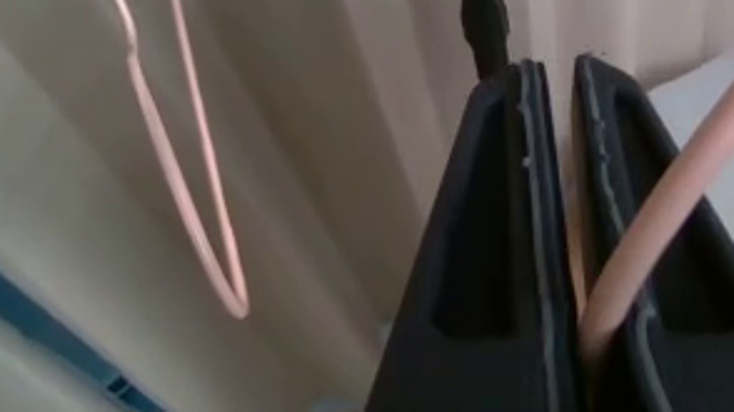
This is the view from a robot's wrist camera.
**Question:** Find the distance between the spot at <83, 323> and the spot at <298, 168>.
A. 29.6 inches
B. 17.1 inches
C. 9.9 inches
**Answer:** C.

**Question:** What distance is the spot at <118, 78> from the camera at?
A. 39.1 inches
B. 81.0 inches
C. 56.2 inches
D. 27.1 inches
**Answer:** D.

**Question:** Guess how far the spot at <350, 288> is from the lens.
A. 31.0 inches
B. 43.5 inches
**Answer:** B.

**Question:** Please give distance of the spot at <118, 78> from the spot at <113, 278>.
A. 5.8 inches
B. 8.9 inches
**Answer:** B.

